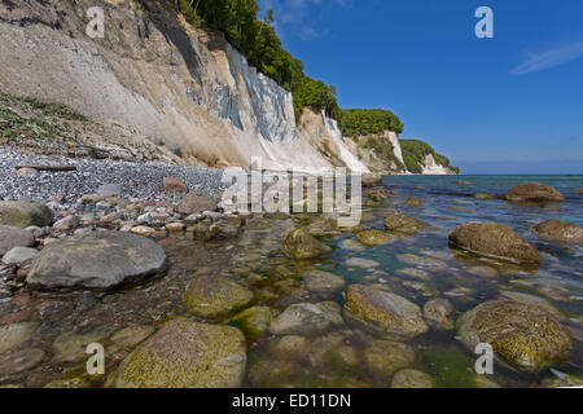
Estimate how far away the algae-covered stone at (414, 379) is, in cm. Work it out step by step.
Opposite edges: (391, 379), (432, 379)
Real span ≈ 34.0 cm
Span in the image = 432 - 391 = 41 px
Focal length ≈ 250 px
Depth = focal length × real span / span in the image = 250 × 34.0 / 41 = 207.3 cm
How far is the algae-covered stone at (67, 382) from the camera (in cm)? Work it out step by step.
Opposite edges: (44, 385), (91, 385)
Real span ≈ 37.4 cm
Span in the image = 91 - 44 = 47 px
Depth = focal length × real span / span in the image = 250 × 37.4 / 47 = 198.9 cm
